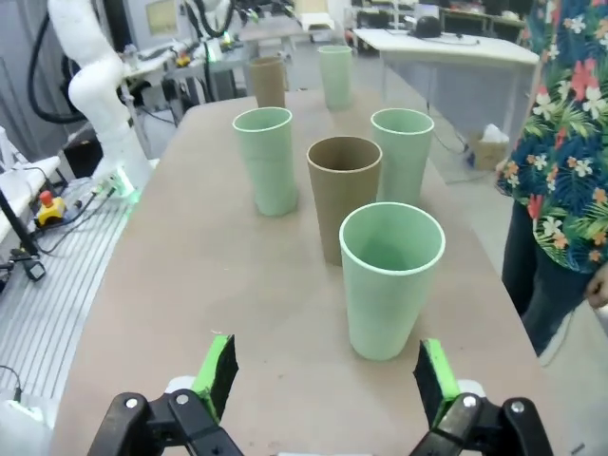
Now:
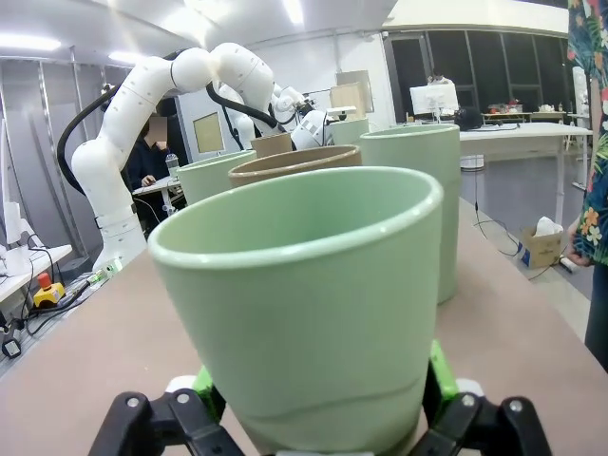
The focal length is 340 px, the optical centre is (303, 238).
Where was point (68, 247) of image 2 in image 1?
[57, 159]
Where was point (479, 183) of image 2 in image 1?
[432, 77]
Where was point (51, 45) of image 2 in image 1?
out of view
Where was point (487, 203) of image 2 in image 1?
[439, 99]
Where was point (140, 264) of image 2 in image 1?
[163, 179]
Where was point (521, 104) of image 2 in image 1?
[483, 5]
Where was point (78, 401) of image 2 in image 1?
[182, 303]
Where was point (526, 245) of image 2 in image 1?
[473, 148]
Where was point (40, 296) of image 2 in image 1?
[44, 214]
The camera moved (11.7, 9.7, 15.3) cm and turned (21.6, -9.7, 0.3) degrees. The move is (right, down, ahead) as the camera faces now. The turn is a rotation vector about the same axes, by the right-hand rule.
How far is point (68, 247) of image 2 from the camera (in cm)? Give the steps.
Same point in image 1: (57, 159)
Lens distortion: too large to triangulate
Depth by eye ≈ 100.8 cm
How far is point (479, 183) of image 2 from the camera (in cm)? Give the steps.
Same point in image 1: (432, 77)
Lens distortion: too large to triangulate
Depth by eye ≈ 377.6 cm
